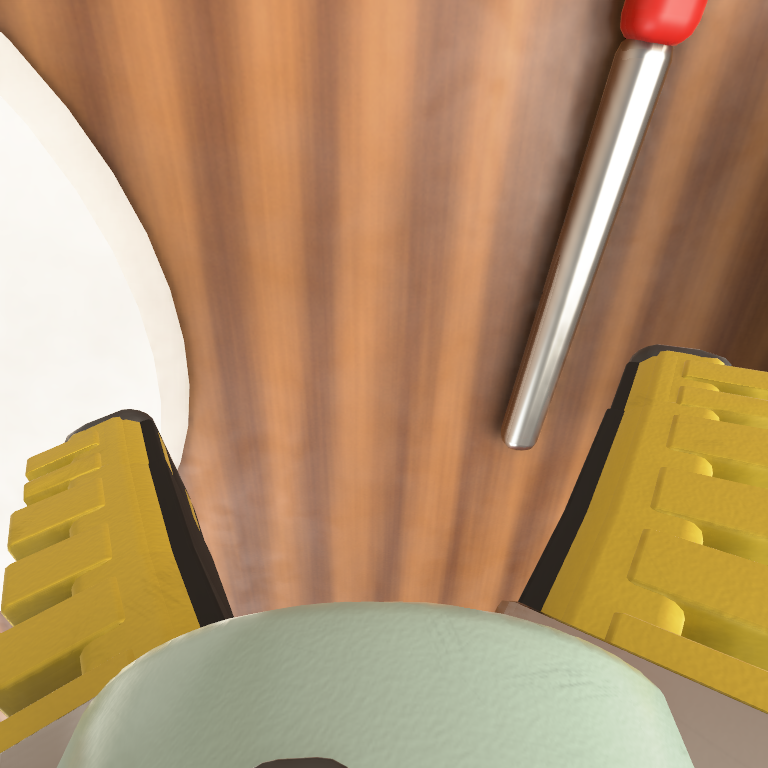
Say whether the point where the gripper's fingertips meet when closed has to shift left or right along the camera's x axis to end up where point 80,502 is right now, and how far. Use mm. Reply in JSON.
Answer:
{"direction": "left", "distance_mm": 52}

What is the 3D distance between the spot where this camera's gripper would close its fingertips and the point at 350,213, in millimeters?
180

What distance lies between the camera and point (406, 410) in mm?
330

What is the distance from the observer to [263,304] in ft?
0.951

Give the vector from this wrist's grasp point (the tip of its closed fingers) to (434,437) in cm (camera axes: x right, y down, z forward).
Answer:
(3.2, 2.1, 22.4)

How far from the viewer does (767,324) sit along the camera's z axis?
30.8 centimetres

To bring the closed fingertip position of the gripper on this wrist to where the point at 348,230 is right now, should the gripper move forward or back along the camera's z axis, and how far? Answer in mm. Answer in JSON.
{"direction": "forward", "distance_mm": 153}

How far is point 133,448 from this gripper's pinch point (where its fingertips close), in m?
0.052

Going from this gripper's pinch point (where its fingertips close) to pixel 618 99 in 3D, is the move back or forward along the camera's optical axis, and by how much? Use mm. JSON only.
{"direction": "forward", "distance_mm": 109}

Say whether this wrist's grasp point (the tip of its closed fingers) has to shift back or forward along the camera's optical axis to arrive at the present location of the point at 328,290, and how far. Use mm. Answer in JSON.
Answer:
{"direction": "forward", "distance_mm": 169}

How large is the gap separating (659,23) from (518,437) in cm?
20.8

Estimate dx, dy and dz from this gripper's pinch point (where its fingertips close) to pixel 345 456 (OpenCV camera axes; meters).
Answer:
(-0.026, 0.034, 0.230)

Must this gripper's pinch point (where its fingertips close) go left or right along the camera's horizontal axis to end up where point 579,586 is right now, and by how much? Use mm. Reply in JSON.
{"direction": "right", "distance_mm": 22}

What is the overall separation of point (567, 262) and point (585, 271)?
10 mm

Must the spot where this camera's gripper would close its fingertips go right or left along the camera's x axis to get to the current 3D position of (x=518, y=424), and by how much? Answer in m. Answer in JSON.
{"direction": "right", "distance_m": 0.079}

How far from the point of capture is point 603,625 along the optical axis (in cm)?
5.8

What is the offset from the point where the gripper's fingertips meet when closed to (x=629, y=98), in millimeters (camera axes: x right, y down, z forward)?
(104, -135, 107)

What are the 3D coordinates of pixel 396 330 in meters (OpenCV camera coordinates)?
(0.007, -0.031, 0.301)

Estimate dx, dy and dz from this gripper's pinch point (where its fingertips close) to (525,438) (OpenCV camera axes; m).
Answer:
(0.084, 0.019, 0.200)
